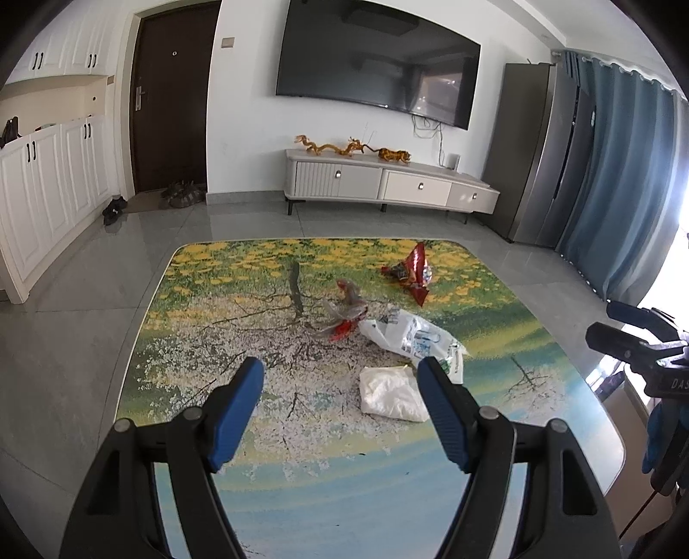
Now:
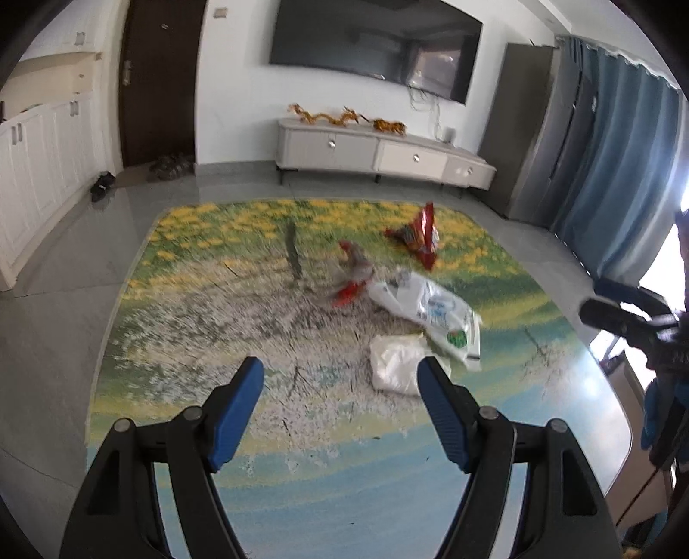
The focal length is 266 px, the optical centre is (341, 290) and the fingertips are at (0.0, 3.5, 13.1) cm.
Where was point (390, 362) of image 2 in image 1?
[376, 390]
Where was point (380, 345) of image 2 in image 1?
[368, 375]
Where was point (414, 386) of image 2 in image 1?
[397, 411]
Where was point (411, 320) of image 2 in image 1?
[397, 353]
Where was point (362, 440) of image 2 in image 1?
[350, 455]
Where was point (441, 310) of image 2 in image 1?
[426, 343]
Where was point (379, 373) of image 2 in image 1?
[366, 400]
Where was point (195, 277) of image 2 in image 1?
[208, 312]
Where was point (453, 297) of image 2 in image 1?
[440, 331]
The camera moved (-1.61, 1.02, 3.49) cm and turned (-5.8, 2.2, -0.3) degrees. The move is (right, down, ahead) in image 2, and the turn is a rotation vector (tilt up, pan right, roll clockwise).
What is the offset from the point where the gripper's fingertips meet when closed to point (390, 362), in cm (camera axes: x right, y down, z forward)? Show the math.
In image 1: (376, 390)
Lens distortion: small
Corrected for the turn = (376, 390) rotated by (5.8, -2.2, 0.3) degrees = (364, 360)
Disparity in x = 364 − 390 = -26 px
Pixels from centre = 364 − 341 = 23 px
Depth = (focal length × move right − pixels from centre × move ahead) ÷ disparity = (266 × (-1.61) − 23 × 3.49) ÷ (-26) = (-428.26 − 80.27) ÷ (-26) = -508.53 ÷ (-26) = 19.6 cm
Right of the camera ≈ 3.8 cm
Down from the camera ≈ 5.5 cm
From the fingertips = (right, down, depth) − fingertips = (3.8, 5.5, 19.6) − (0.0, 3.5, 13.1) = (3.8, 2.0, 6.5) cm
If I closed now, would that point be between the fingertips? no
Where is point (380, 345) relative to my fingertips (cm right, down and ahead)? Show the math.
In image 1: (368, 375)
Lens distortion: small
Corrected for the turn = (368, 375) rotated by (5.8, -2.2, 0.3) degrees = (357, 346)
Disparity in x = 357 − 380 = -23 px
Pixels from centre = 357 − 341 = 16 px
Depth = (focal length × move right − pixels from centre × move ahead) ÷ disparity = (266 × (-1.61) − 16 × 3.49) ÷ (-23) = (-428.26 − 55.84) ÷ (-23) = -484.1 ÷ (-23) = 21.0 cm
Right of the camera ≈ 3.1 cm
Down from the camera ≈ 4.5 cm
From the fingertips = (right, down, depth) − fingertips = (3.1, 4.5, 21.0) − (0.0, 3.5, 13.1) = (3.1, 1.0, 7.9) cm
If I closed now, would that point be between the fingertips? no
